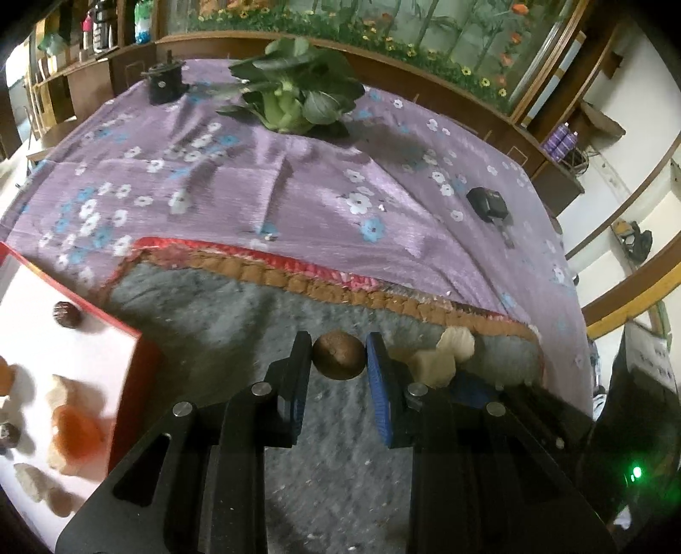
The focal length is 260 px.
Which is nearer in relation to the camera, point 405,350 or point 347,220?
point 405,350

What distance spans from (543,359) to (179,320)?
322mm

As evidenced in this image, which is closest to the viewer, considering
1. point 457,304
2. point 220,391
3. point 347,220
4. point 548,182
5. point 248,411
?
point 248,411

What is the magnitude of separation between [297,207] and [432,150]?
266mm

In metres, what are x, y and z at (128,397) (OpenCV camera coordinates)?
(-0.107, 0.061, 0.092)

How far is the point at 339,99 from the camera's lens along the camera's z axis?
220 millimetres

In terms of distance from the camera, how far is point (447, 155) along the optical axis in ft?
1.202

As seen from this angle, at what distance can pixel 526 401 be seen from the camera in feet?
0.419

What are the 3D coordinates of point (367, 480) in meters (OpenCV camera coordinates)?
(0.019, 0.125, 0.127)

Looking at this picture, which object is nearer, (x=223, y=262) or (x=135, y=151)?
(x=223, y=262)

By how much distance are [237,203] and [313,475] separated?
21.2cm

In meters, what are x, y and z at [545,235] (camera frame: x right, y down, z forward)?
(0.355, -0.074, 0.339)

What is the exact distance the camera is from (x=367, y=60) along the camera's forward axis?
0.812 m

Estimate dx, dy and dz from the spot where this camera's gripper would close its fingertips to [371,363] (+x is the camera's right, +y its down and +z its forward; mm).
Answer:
(14, 0, -28)

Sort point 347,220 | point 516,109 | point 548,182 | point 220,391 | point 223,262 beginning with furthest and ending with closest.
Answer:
point 548,182
point 516,109
point 347,220
point 223,262
point 220,391

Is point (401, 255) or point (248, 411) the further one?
point (401, 255)

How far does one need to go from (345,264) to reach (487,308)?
14.0 centimetres

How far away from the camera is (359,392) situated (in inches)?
6.10

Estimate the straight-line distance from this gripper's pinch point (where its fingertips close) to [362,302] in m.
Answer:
0.057

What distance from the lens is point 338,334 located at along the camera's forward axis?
4.77 inches

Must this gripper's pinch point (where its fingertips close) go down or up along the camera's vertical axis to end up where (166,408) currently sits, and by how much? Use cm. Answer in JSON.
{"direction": "down", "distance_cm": 4.1}

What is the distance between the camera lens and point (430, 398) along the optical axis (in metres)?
0.074

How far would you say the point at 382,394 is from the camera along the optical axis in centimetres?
7.9

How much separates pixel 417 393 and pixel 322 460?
0.094 m

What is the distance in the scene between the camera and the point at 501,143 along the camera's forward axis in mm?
1032

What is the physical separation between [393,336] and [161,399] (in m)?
0.158

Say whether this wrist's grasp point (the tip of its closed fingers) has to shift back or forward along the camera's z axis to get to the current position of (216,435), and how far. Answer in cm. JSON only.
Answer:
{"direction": "back", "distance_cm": 6.5}
